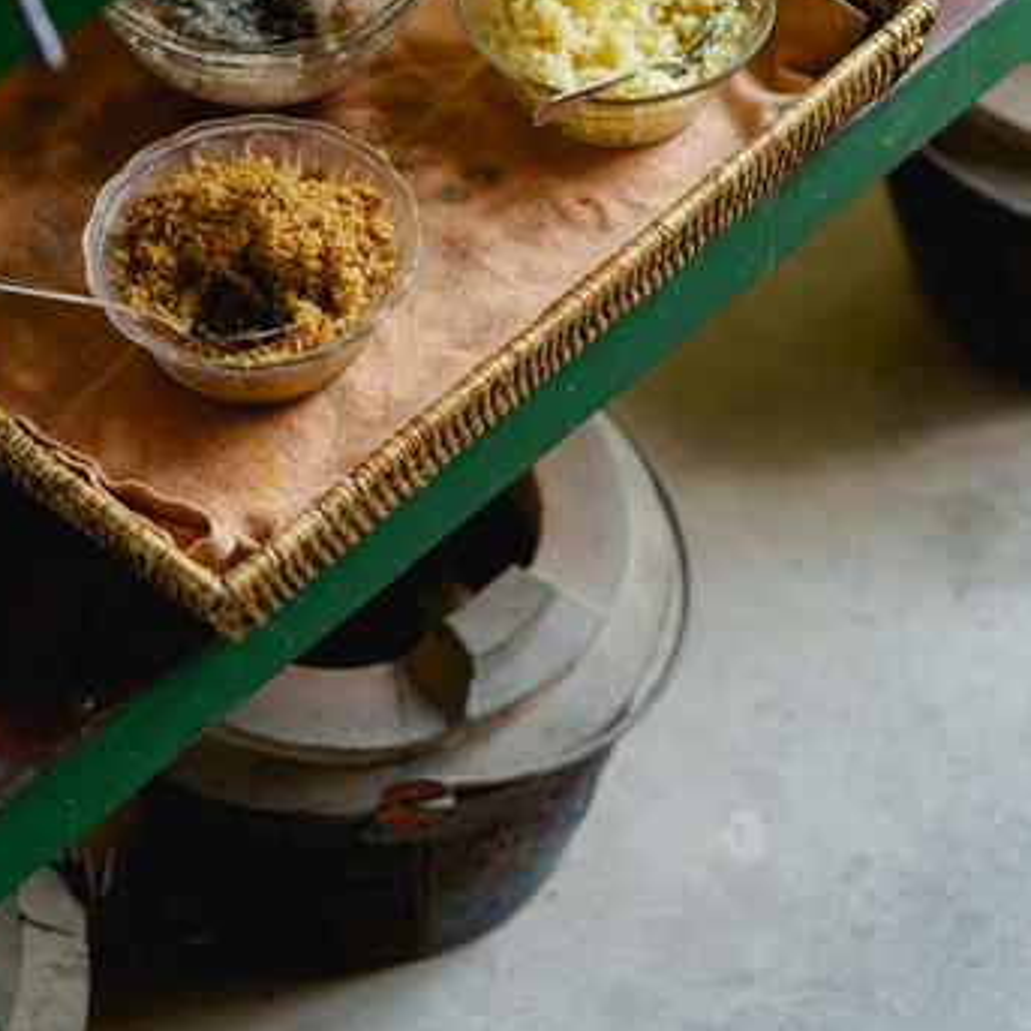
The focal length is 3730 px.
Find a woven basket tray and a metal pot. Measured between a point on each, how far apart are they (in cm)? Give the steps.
Woven basket tray: pixel (563, 323), depth ≈ 145.7 cm
Metal pot: pixel (428, 731), depth ≈ 174.7 cm
Difference in the image plane ≈ 22.2 cm
Depth difference = 174.7 - 145.7 = 29.0 cm
Straight-line distance = sqrt(difference in the image plane^2 + depth difference^2) = sqrt(22.2^2 + 29.0^2) = 36.5 cm
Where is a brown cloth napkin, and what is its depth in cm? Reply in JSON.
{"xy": [398, 106], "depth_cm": 160.8}
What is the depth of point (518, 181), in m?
1.557
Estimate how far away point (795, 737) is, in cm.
202.5
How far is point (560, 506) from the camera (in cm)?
188.3
